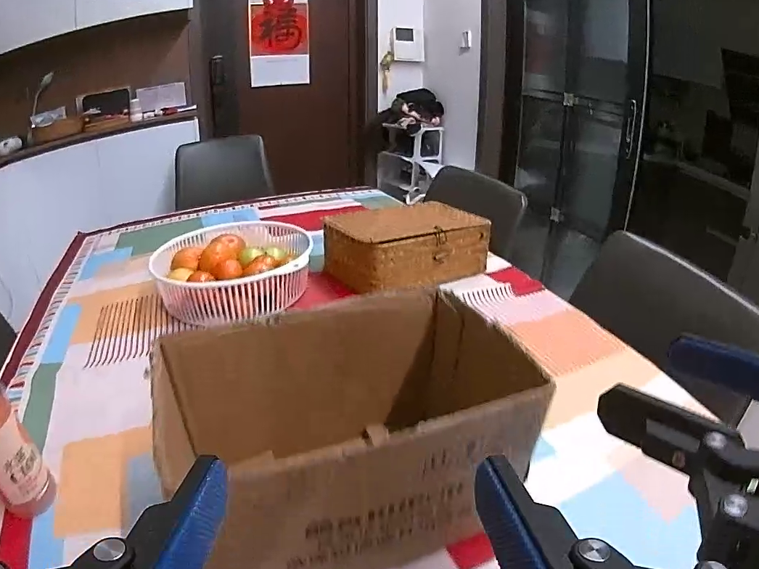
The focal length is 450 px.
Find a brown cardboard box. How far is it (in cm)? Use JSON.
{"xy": [350, 419], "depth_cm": 39.9}
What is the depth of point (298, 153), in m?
2.368
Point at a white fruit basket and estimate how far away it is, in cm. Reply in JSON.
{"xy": [261, 295], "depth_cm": 58.7}
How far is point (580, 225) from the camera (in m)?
1.585
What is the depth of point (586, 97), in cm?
132.9
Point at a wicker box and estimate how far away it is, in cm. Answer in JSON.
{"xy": [430, 242], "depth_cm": 65.4}
